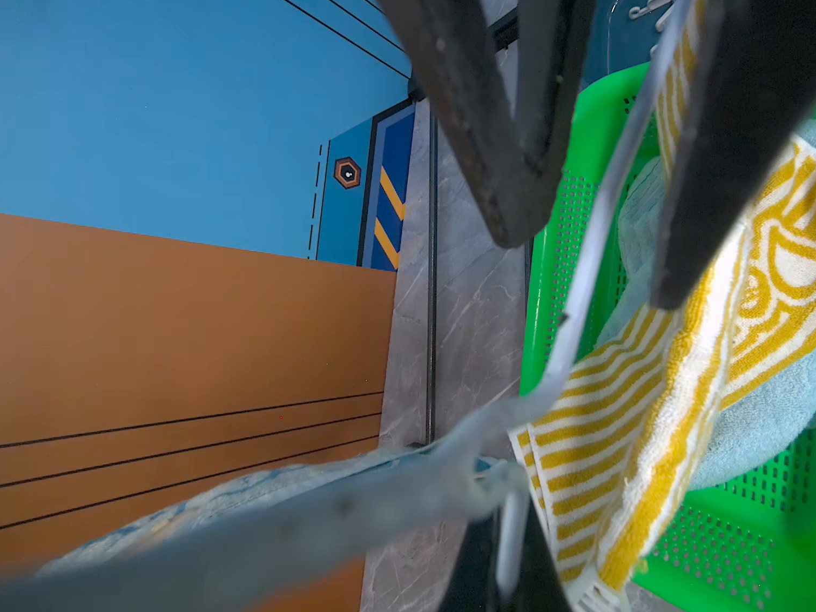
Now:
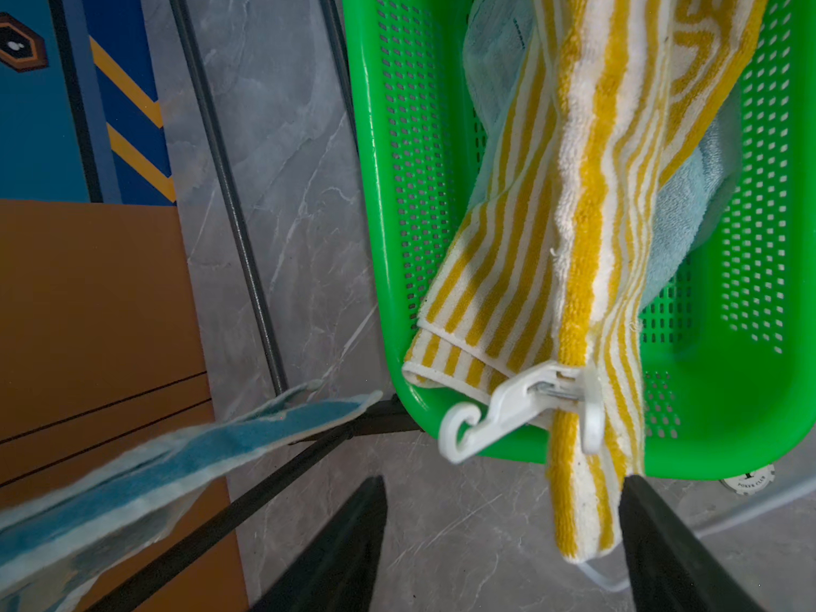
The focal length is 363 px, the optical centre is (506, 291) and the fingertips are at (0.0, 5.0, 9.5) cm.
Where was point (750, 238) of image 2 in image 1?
out of view
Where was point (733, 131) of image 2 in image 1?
out of view
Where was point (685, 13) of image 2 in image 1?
[815, 233]
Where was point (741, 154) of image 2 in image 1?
out of view
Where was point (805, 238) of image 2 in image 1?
out of view
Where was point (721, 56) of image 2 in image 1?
out of view
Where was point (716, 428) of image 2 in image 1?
out of view
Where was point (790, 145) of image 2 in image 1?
out of view
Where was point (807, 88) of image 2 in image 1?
out of view
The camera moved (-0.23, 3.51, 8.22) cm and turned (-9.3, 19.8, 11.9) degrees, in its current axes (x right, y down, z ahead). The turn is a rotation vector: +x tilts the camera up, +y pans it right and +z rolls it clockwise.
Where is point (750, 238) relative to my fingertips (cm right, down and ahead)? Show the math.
Match in image 1: out of view, so can't triangulate
Depth by eye ≈ 22.4 cm
Right of the camera ≈ 15.1 cm
Down from the camera ≈ -3.1 cm
From the fingertips = (right, down, depth) - fingertips = (15.1, -3.1, 22.4) - (0.0, 5.0, 9.5) = (15.1, -8.1, 12.9) cm
Between the fingers? no
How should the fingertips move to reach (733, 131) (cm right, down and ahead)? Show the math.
Match in image 1: out of view, so can't triangulate
Depth by eye ≈ 22.2 cm
Right of the camera ≈ 13.9 cm
Down from the camera ≈ -9.2 cm
From the fingertips = (right, down, depth) - fingertips = (13.9, -9.2, 22.2) - (0.0, 5.0, 9.5) = (13.9, -14.2, 12.7) cm
Between the fingers? no
